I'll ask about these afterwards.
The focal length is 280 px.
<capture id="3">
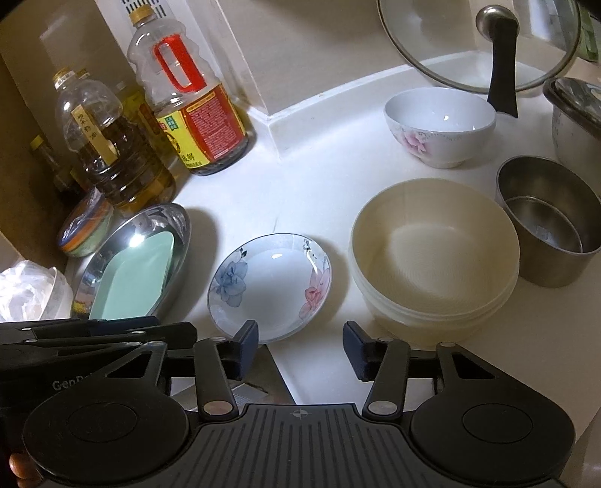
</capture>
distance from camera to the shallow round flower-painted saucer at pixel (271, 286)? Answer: 24.1 centimetres.
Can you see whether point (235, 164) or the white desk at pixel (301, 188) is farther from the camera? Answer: Point (235, 164), by depth.
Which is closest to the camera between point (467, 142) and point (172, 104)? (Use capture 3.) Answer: That's point (467, 142).
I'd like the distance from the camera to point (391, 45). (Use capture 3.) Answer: Estimated at 31.5 centimetres.
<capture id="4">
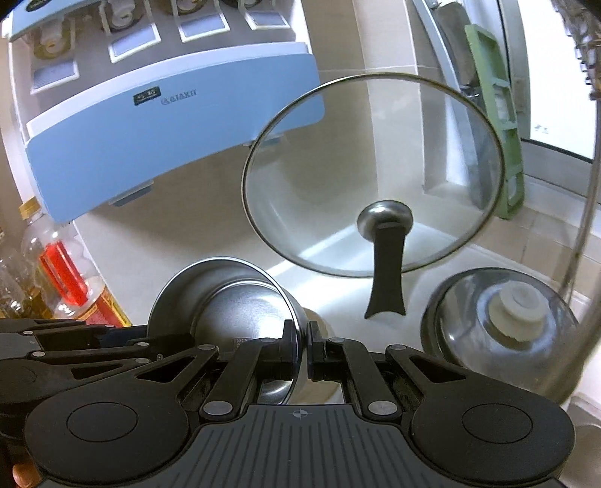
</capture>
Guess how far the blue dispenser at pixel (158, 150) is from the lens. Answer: 20.9 centimetres, roughly.
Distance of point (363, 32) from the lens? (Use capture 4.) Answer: Estimated at 33.7 centimetres.
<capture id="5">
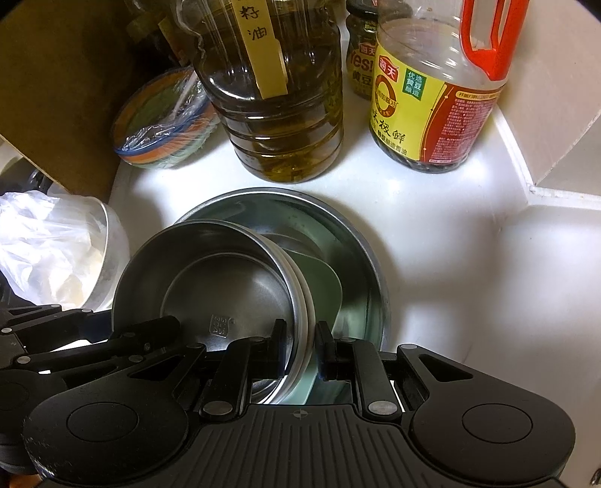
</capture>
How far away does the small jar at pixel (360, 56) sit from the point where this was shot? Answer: I'd estimate 22.9 centimetres.
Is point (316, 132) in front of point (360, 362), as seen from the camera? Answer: No
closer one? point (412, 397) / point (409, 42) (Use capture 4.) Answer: Point (412, 397), it seems.
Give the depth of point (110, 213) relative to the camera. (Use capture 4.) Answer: It's 26.4 centimetres away.
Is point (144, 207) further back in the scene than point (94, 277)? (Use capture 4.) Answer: No
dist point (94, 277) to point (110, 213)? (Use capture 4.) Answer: Around 15.0 centimetres.
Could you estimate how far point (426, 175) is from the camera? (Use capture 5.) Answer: It's roughly 25.0 centimetres from the lens.
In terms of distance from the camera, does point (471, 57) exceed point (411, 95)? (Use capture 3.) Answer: Yes
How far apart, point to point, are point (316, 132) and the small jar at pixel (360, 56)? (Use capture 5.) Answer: Just about 12.2 centimetres.
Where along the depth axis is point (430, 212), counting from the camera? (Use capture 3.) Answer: Its depth is about 21.6 centimetres.
